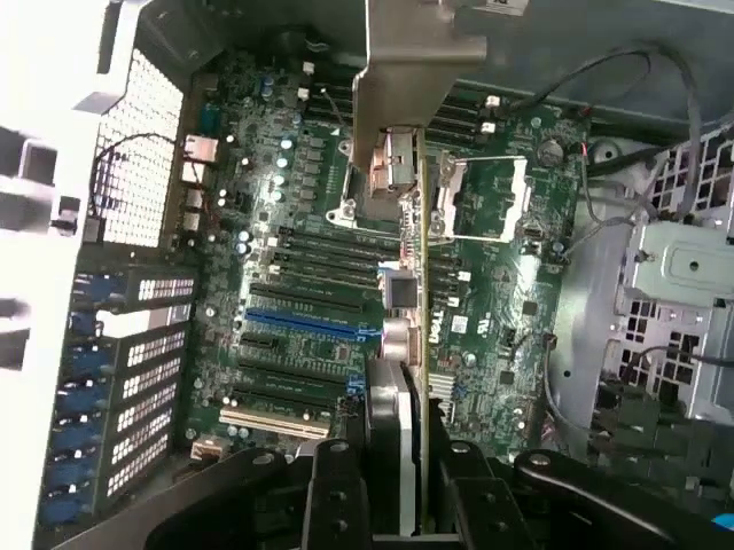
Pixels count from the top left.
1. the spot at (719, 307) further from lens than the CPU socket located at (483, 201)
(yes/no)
no
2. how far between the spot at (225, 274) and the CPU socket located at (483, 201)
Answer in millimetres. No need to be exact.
The real-world distance between the spot at (225, 274) and the CPU socket located at (483, 201) is approximately 215 millimetres.
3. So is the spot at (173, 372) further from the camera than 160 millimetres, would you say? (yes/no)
yes
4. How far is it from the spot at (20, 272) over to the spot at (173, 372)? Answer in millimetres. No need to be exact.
The distance of the spot at (20, 272) from the spot at (173, 372) is about 170 millimetres.
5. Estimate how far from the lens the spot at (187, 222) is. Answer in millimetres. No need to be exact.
From where the picture was taken, the spot at (187, 222) is about 347 millimetres away.
